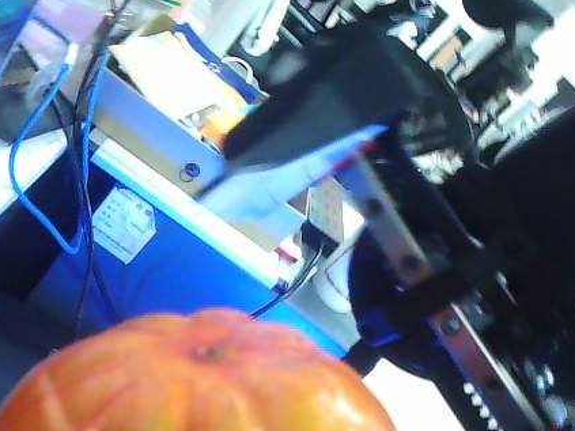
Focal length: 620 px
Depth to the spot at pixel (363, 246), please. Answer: Approximately 20.1 centimeters
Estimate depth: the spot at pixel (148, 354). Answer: Approximately 9.0 centimeters
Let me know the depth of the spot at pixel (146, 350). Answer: Approximately 9.1 centimeters
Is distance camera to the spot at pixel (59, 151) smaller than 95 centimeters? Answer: Yes
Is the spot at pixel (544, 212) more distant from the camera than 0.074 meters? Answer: Yes
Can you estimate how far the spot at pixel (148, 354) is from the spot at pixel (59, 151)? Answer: Approximately 62.4 centimeters
